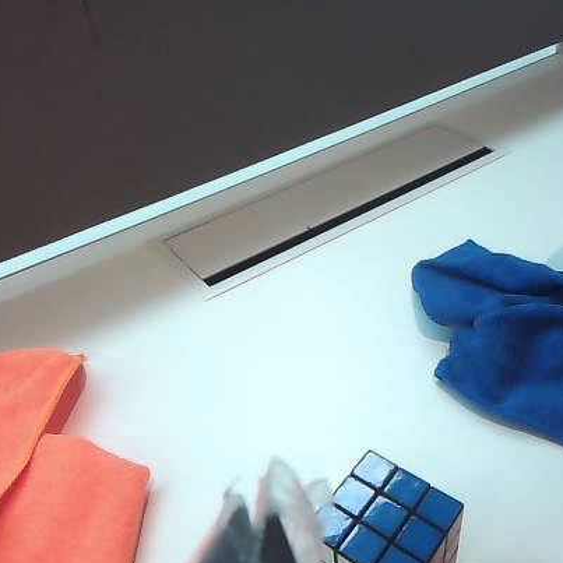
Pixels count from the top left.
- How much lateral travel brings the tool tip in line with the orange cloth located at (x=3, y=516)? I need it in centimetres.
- It's 17.2 cm left.
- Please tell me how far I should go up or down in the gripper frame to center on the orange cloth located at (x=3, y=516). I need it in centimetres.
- The up/down move of the end effector in its own frame that lines it up with the orange cloth located at (x=3, y=516) is 21.7 cm down.
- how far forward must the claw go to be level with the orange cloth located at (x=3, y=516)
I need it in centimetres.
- The orange cloth located at (x=3, y=516) is 18.9 cm ahead.
